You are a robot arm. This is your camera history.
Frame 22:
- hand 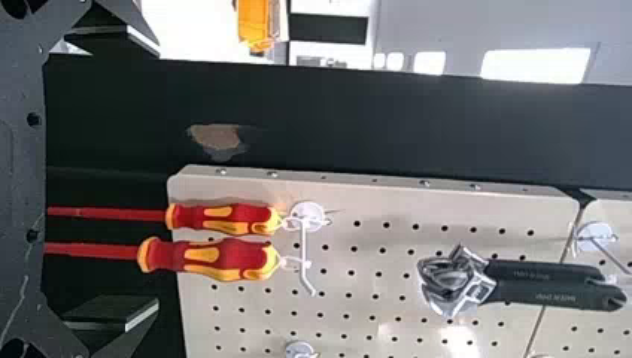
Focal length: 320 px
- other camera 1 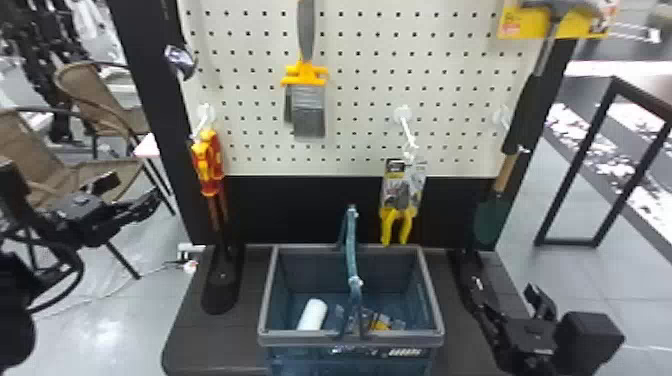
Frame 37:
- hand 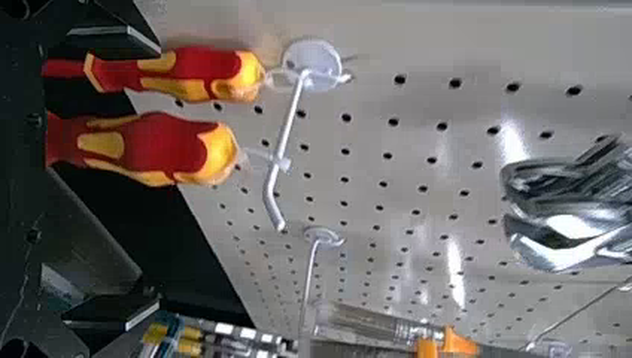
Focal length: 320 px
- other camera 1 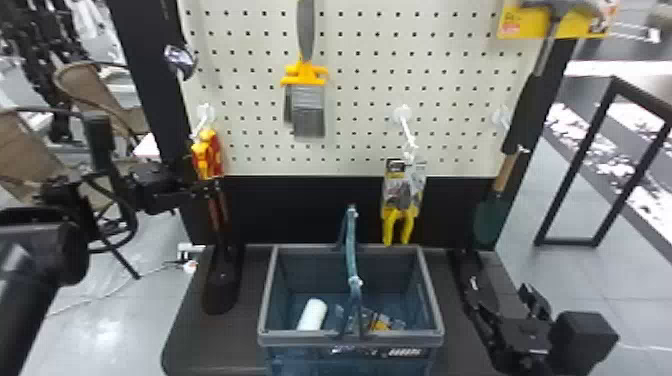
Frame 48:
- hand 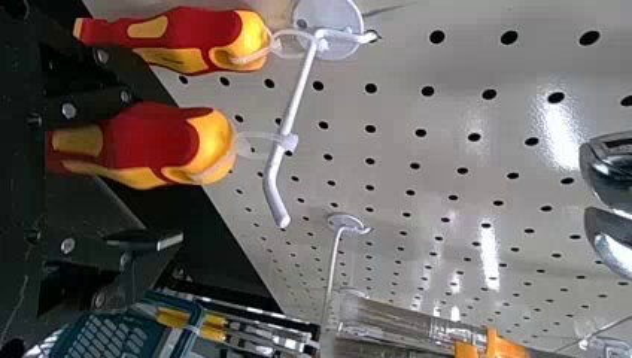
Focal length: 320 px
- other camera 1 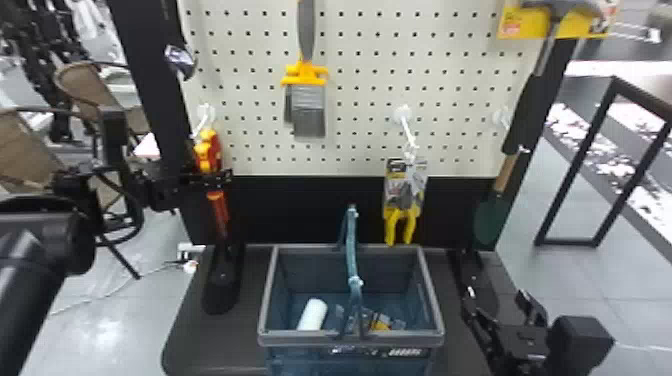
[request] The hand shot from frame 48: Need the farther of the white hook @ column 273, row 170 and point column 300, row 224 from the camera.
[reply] point column 300, row 224
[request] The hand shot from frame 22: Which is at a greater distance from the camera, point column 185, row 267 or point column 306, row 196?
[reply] point column 306, row 196
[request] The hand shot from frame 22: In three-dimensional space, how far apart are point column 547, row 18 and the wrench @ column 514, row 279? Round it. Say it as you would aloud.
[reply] one hundred seventy-four centimetres
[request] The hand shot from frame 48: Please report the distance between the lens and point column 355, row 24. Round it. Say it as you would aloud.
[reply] fourteen centimetres
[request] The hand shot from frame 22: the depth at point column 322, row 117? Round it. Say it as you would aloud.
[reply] thirty-three centimetres
